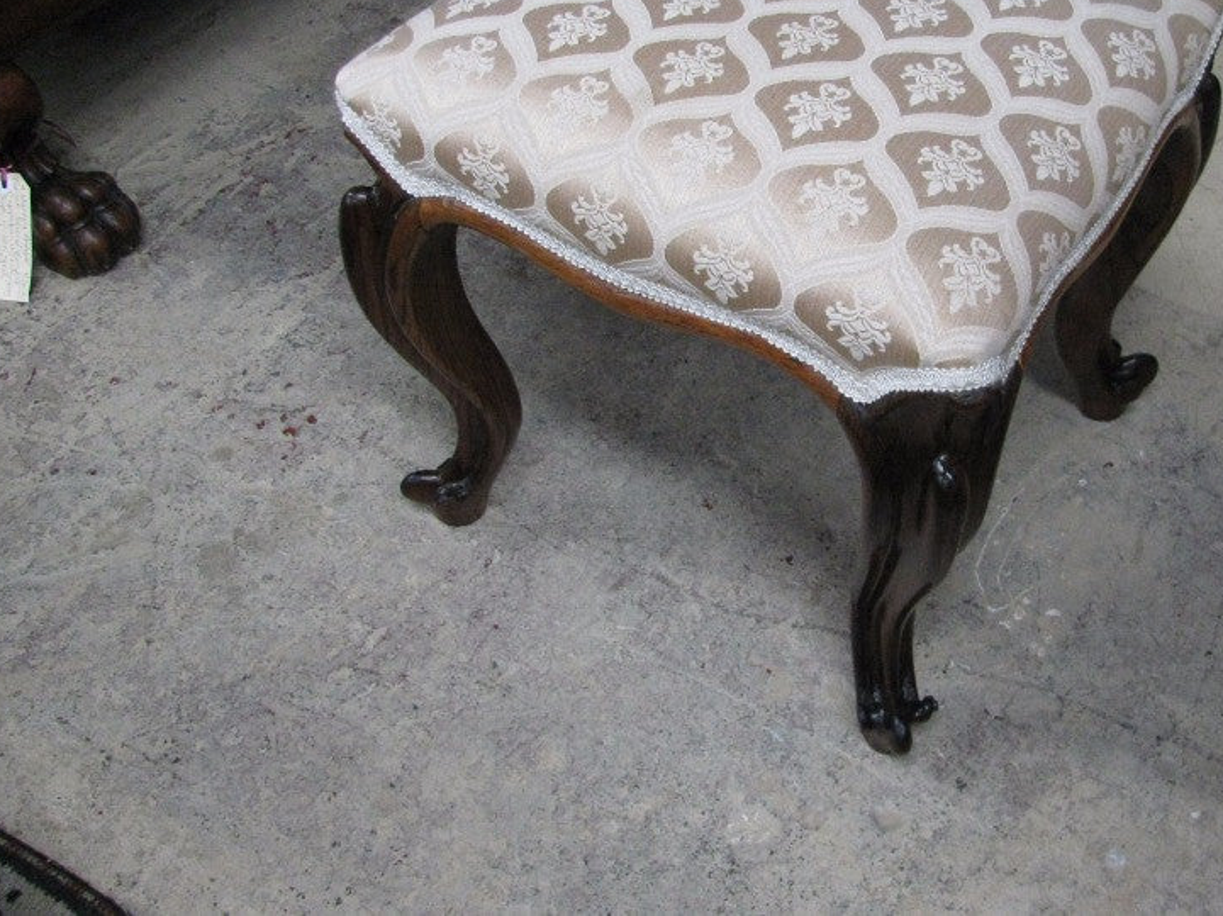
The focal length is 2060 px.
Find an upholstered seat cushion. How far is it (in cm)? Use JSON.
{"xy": [799, 97], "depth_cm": 139.7}
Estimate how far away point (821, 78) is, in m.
1.409
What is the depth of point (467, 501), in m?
1.738
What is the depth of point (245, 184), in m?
2.067
